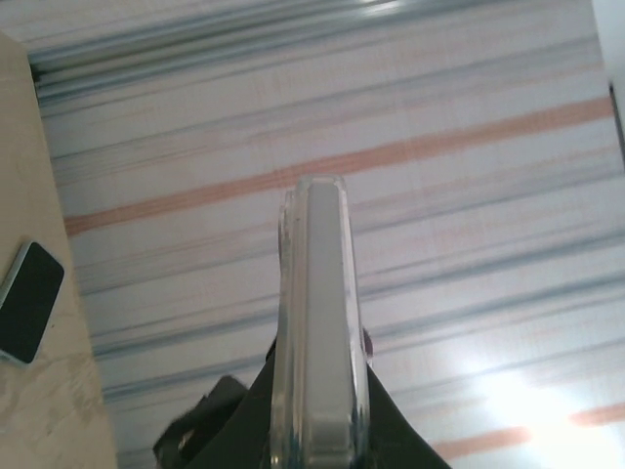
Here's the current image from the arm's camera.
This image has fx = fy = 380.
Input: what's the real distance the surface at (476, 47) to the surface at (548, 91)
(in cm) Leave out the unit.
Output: 14.8
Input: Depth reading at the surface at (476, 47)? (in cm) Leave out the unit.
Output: 65.4
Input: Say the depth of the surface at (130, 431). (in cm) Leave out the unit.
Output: 65.3
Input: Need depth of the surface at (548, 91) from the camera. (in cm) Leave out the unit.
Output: 65.6
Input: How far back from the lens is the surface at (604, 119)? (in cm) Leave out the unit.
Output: 65.7
